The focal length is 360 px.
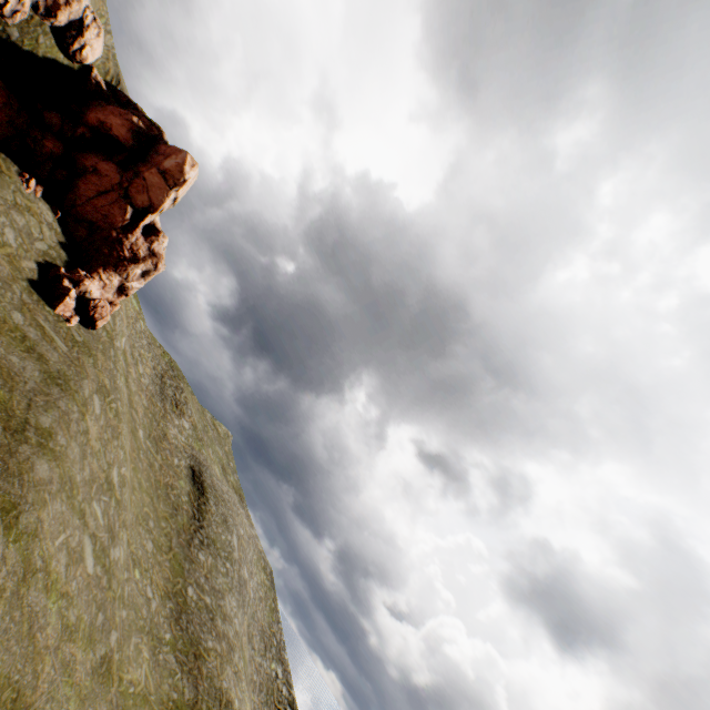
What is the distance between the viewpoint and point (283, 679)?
3975cm

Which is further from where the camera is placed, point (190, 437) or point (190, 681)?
point (190, 437)

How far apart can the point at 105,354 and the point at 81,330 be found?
7.16 ft

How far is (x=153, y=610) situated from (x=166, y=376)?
27.8 metres

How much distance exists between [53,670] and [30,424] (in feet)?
25.7

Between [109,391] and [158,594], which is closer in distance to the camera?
[109,391]

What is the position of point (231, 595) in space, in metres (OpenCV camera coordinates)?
(-10.58, 20.54, 30.36)

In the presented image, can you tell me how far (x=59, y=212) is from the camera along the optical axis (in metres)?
18.5

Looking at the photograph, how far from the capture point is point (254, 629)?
37.2 meters

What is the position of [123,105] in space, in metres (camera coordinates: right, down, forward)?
(-14.59, -15.71, 22.39)

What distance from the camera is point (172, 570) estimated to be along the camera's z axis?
24484 mm

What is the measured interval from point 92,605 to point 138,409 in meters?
18.3

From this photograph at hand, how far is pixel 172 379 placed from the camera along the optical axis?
44062mm

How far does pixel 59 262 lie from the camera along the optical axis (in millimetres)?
17938

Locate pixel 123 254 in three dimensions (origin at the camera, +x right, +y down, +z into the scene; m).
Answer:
(-13.95, -6.05, 21.41)

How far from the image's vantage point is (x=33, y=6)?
16.5m

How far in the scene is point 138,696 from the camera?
52.5ft

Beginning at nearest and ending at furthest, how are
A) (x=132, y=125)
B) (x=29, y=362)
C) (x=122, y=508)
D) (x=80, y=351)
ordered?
(x=29, y=362) < (x=80, y=351) < (x=122, y=508) < (x=132, y=125)

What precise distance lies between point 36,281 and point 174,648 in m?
21.2

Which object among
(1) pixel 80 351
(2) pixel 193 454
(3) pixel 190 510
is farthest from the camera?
(2) pixel 193 454

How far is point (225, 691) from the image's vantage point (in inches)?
856

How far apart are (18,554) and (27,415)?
4538mm

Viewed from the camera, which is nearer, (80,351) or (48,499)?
(48,499)
